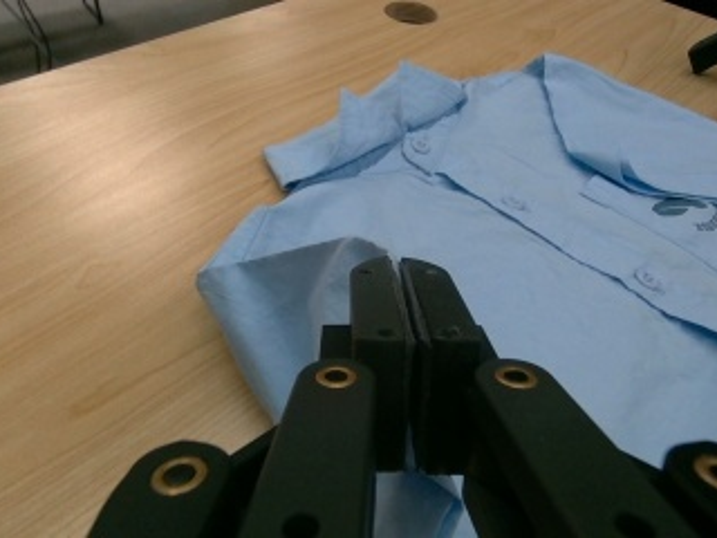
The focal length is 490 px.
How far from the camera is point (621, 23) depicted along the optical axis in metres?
0.465

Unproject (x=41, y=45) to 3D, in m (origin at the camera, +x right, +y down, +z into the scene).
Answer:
(-1.042, -0.733, 1.570)

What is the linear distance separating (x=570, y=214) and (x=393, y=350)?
22.4 cm

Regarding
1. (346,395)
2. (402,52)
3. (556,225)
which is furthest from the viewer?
(402,52)

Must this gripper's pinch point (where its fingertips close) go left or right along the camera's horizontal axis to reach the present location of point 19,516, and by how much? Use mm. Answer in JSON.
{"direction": "left", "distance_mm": 119}

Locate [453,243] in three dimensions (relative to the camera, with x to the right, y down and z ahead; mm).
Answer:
(48, -13, 248)

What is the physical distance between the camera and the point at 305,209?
241 mm

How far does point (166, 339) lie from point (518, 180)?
20.9cm

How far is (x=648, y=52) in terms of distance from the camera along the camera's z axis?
428 mm

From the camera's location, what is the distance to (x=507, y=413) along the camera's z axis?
0.210 ft

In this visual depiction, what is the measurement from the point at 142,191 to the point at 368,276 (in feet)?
0.657

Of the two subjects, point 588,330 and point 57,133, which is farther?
point 57,133

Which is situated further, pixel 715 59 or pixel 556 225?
pixel 715 59

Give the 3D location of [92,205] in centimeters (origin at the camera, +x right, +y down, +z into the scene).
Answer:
(-13.8, -3.3, 25.0)

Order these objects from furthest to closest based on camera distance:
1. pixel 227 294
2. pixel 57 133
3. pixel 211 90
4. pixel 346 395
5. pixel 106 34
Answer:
pixel 106 34 > pixel 211 90 > pixel 57 133 > pixel 227 294 > pixel 346 395

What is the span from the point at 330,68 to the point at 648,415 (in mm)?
302

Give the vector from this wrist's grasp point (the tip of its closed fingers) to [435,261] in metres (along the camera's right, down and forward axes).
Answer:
(0.030, -0.011, 0.125)

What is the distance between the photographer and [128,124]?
0.976 ft

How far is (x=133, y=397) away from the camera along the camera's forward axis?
18.6cm

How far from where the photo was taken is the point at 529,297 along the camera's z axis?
0.229 meters

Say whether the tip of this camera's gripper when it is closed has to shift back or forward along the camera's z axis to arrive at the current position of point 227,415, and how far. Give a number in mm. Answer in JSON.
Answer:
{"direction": "forward", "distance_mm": 71}

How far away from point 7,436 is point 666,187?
1.142ft

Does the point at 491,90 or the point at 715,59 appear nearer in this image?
the point at 491,90

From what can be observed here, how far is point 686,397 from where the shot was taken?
20.3 centimetres

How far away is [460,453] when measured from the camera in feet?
0.270

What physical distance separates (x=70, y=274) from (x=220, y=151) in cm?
11.1

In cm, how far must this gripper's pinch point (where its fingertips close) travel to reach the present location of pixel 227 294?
8.9
